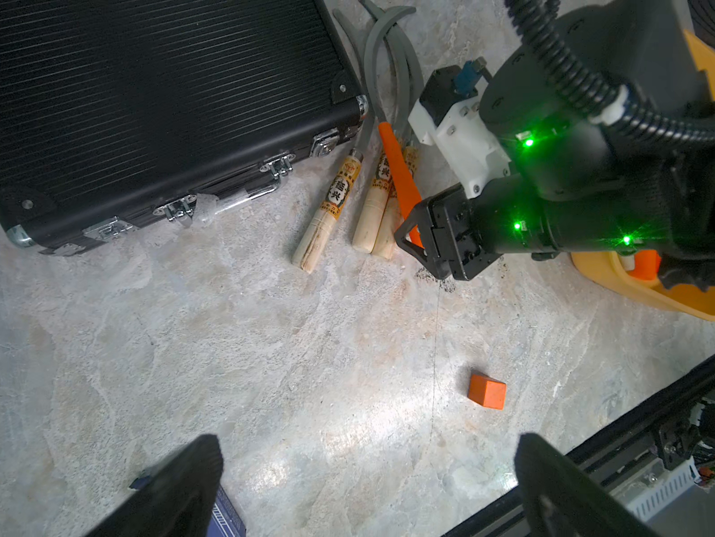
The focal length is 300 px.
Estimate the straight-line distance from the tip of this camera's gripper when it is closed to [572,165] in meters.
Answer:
0.147

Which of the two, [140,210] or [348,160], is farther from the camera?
[348,160]

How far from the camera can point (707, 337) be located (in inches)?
19.41

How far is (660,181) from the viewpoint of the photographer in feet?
0.418

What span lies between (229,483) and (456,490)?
0.261 m

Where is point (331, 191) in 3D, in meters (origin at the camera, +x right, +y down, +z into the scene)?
(-0.027, -0.075, 0.318)

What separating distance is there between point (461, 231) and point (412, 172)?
0.132 meters

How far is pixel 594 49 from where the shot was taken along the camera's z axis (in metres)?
0.122

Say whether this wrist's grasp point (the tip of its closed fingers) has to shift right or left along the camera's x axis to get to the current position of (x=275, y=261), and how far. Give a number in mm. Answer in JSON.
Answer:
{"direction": "left", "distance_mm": 89}

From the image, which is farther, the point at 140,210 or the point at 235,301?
the point at 235,301

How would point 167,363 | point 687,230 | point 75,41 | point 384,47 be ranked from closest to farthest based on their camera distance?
point 687,230
point 75,41
point 167,363
point 384,47

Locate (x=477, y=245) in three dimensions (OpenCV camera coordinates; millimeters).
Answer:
(99, -17, 245)

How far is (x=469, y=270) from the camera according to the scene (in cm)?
24.2

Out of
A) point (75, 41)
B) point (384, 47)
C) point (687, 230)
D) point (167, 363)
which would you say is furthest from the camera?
point (384, 47)

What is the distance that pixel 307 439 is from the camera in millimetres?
319

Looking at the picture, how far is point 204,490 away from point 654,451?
647mm

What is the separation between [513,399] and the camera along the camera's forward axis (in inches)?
15.23

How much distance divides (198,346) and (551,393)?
44.5 cm

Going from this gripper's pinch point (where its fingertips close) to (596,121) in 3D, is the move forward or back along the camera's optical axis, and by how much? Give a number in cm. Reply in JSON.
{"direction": "forward", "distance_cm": 2.4}

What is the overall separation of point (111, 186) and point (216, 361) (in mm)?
165

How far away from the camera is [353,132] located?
31.7 cm

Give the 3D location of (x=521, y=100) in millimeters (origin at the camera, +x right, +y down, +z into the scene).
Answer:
(80, -76, 144)

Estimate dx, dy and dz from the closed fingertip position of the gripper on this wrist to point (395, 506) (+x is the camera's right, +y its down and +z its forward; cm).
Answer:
(4.1, 20.3, 24.5)

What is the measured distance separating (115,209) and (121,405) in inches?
6.61

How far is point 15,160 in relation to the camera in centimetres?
21.8

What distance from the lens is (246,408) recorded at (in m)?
0.306

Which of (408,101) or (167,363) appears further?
(408,101)
